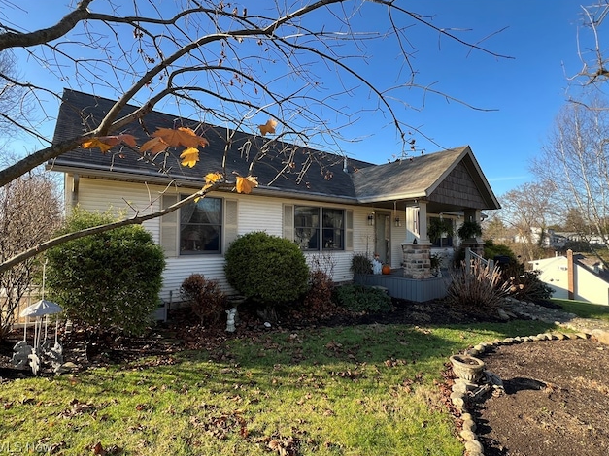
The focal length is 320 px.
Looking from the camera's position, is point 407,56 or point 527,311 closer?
point 407,56

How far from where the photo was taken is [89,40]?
2453 millimetres

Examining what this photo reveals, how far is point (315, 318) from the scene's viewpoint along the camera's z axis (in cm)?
758

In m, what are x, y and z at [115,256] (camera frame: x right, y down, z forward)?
(-3.04, 0.46, 5.05)

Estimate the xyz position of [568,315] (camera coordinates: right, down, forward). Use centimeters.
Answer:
(743, 247, 890)

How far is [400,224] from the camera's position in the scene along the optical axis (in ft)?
42.7

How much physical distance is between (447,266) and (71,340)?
46.7 ft

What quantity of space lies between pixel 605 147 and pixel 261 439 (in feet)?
39.3

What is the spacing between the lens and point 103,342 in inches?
210

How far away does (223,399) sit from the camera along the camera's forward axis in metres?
3.67

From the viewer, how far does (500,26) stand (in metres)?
2.24

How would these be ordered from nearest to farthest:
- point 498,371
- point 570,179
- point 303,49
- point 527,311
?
point 303,49 < point 498,371 < point 527,311 < point 570,179

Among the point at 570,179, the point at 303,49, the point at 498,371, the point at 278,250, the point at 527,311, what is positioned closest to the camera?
the point at 303,49

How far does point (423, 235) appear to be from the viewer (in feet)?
31.0

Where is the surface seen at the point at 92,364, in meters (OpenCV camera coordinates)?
(-3.03, 1.95, 4.50)

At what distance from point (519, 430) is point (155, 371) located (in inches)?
173

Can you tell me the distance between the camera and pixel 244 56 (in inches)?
105

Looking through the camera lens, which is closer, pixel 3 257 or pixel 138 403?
pixel 138 403

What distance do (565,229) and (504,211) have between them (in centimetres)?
715

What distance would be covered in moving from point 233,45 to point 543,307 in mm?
11814

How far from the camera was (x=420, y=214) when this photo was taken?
30.9 ft

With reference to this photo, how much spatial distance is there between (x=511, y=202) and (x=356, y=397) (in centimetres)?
2931

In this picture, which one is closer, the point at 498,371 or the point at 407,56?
the point at 407,56
